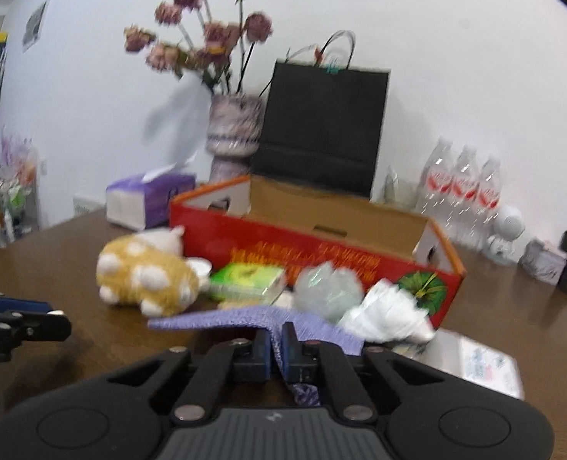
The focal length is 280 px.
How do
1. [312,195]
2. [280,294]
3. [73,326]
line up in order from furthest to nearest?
[312,195] → [280,294] → [73,326]

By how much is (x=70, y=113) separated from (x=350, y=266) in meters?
1.433

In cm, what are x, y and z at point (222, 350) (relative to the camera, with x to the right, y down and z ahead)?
(-2.0, 3.9, 8.7)

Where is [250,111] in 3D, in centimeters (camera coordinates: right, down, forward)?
(-7.3, -27.5, 62.2)

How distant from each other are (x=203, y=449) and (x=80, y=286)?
0.304 meters

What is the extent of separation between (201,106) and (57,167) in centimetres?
101.0

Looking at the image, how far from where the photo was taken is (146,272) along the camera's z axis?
0.706ft

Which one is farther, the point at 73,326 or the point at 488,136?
the point at 488,136

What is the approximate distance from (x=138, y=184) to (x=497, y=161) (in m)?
0.718

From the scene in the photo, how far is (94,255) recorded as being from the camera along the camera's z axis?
1.057ft

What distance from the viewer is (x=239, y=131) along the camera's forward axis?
62.7 centimetres

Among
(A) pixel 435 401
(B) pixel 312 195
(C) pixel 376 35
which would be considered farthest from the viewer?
(C) pixel 376 35

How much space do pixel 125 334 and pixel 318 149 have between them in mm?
498

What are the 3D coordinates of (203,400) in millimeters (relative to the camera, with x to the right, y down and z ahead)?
(-18, 39, 56)

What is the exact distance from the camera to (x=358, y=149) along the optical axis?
1.790 feet

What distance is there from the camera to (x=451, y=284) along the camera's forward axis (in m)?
0.243

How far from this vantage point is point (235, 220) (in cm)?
29.7

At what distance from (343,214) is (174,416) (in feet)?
1.524

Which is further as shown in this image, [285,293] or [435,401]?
[285,293]

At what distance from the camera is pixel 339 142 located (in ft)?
1.839

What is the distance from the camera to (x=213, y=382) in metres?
0.065

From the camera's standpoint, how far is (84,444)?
0.033m

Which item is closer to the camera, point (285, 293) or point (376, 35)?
point (285, 293)
